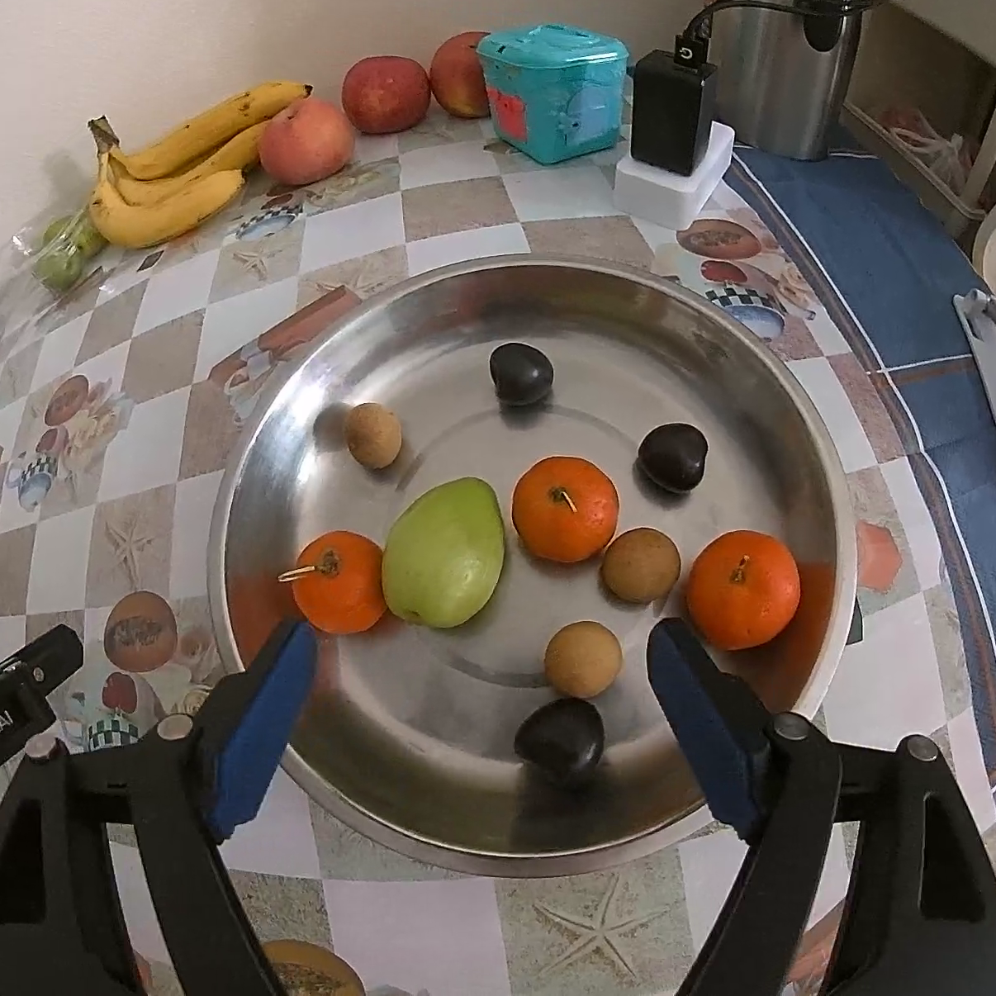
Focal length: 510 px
After rotating the picture a whole turn, is the green pear on the left or right of the dark fruit at pixel x=671, y=453? Answer: Left.
If the dark fruit at pixel x=671, y=453 stays put and the green pear is nudged so they touch, which way is the green pear nudged, right or left, as the camera sees it? Answer: Right.
